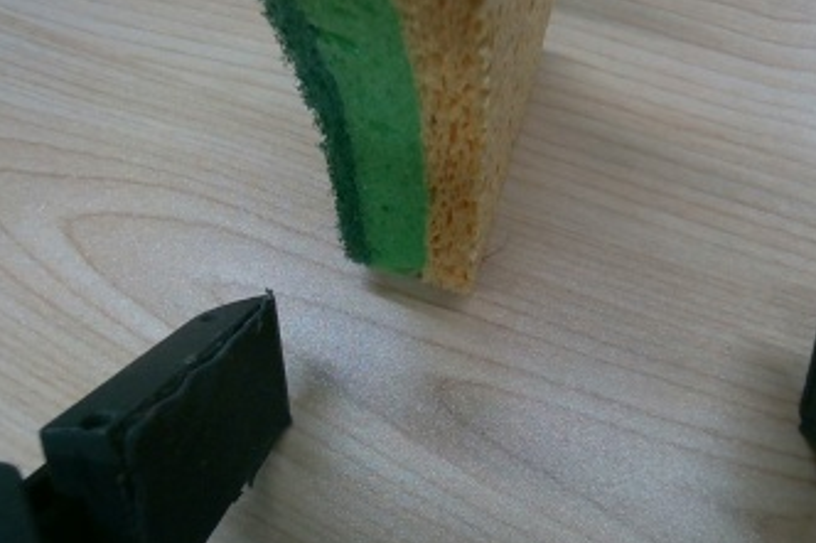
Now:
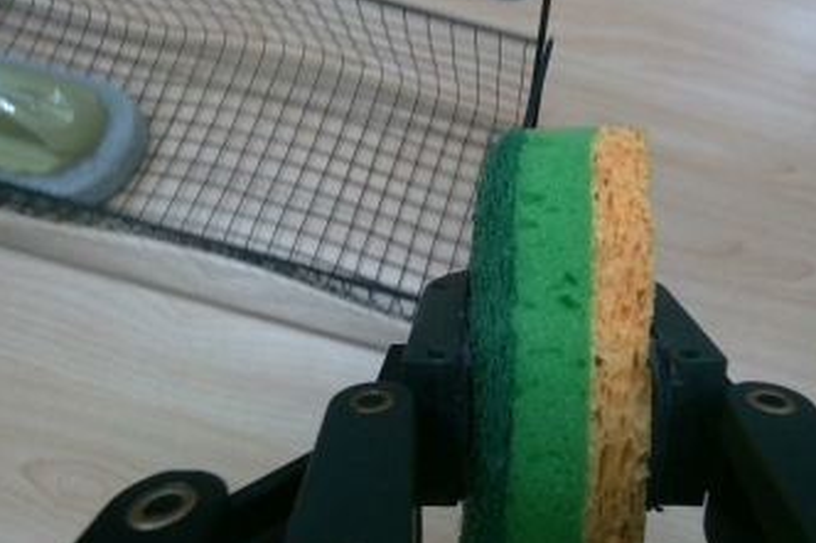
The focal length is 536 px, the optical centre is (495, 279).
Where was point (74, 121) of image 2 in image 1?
out of view
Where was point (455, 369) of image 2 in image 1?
on the gripper
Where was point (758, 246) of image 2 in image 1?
out of view
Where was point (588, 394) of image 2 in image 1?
moved
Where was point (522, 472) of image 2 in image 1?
moved
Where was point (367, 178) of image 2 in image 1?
out of view
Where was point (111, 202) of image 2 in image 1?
out of view
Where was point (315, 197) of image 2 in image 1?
out of view
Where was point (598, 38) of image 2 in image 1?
out of view
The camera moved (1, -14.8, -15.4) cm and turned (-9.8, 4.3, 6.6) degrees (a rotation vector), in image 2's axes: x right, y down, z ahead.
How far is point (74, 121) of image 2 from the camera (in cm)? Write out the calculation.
Match in image 1: out of view, so can't triangulate
Estimated depth: about 28.2 cm
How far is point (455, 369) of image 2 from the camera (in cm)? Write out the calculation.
Match in image 1: it moves with the camera, so can't triangulate
Estimated depth: about 7.8 cm
